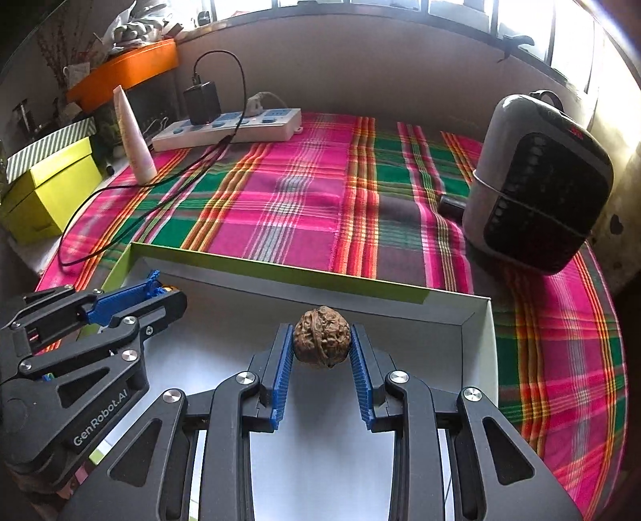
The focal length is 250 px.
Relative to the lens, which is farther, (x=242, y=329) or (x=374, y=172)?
(x=374, y=172)

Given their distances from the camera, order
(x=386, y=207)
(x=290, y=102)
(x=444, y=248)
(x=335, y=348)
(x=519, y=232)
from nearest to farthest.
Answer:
1. (x=335, y=348)
2. (x=519, y=232)
3. (x=444, y=248)
4. (x=386, y=207)
5. (x=290, y=102)

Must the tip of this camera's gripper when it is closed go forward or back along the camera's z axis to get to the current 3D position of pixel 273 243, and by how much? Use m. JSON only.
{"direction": "forward", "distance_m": 0.055}

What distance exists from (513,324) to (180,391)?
20.2cm

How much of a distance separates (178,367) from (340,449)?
106mm

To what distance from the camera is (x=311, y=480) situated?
0.091 meters

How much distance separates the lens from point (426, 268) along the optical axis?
0.550 ft

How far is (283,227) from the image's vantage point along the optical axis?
19.3cm

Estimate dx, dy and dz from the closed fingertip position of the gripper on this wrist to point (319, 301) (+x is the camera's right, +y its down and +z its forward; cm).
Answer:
(-0.1, -1.8, 1.5)

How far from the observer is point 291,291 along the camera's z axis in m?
0.142

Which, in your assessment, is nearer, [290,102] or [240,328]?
[240,328]

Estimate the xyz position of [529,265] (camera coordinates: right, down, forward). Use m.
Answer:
(0.171, -0.003, 0.146)

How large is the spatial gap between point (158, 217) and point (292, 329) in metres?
0.199

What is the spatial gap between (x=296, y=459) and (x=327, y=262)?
128 mm

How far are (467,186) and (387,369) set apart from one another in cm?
24.9

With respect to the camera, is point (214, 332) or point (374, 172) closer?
point (214, 332)

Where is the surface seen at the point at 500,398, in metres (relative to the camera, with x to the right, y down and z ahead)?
(0.115, 0.082, 0.107)

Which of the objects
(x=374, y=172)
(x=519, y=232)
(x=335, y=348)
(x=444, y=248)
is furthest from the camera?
(x=374, y=172)

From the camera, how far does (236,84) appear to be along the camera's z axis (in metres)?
0.381

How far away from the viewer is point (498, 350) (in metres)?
0.126

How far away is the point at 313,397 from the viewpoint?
0.119 meters

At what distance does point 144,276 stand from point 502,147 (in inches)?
10.77

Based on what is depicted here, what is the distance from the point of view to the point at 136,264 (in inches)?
5.99

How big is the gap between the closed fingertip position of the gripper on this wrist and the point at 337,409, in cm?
4.1

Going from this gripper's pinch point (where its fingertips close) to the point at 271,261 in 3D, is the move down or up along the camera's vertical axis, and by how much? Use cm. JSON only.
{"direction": "up", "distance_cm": 4.2}

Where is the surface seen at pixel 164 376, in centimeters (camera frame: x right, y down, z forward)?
(-9.7, 6.8, 12.3)

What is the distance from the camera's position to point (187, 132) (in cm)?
29.8
